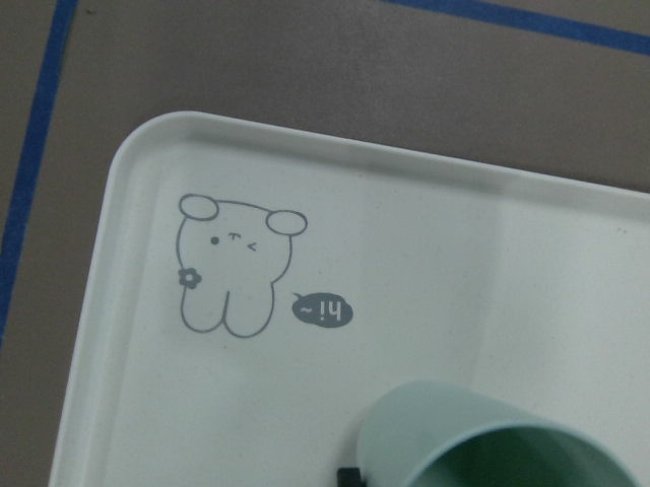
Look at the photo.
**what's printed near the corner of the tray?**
Winking cartoon animal and a "hi~" speech bubble

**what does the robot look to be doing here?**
It seems to be picking up or placing a pale green cup at a white tray.

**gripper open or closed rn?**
Can't tell, jaws not clearly visible

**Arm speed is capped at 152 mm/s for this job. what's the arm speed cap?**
152 mm/s

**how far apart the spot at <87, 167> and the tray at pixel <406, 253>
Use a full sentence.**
The 3D distance between the spot at <87, 167> and the tray at pixel <406, 253> comes to 6.1 inches.

